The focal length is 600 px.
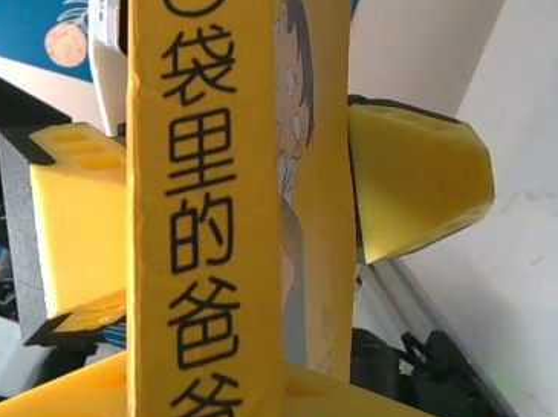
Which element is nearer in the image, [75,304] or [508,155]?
[75,304]

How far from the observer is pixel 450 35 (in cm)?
71.0

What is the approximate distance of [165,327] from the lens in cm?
5.3

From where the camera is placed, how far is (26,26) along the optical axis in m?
0.638

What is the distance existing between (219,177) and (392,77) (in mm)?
696

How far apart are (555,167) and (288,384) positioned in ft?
1.565

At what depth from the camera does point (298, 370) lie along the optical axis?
85 mm

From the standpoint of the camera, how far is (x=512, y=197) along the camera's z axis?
54.8 cm

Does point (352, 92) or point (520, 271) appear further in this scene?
point (352, 92)

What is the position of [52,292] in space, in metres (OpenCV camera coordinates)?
(-0.048, 0.018, 0.124)

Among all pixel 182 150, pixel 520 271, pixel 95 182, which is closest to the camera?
pixel 182 150

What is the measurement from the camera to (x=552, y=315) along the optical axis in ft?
1.541

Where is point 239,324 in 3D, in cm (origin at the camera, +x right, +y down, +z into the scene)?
(-0.4, 1.0, 5.4)

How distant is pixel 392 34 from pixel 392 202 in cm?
54.3

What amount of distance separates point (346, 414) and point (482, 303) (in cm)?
51.0

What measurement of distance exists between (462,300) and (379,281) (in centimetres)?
18.0

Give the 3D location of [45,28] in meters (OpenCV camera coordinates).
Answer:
(-0.265, -0.205, 0.641)

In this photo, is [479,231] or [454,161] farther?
[479,231]

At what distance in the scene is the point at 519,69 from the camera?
58.6cm

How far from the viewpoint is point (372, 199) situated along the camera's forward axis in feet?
0.698

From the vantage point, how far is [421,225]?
19.8 cm

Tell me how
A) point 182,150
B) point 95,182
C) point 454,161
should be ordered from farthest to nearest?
point 454,161 > point 95,182 > point 182,150

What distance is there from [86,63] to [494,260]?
472 millimetres
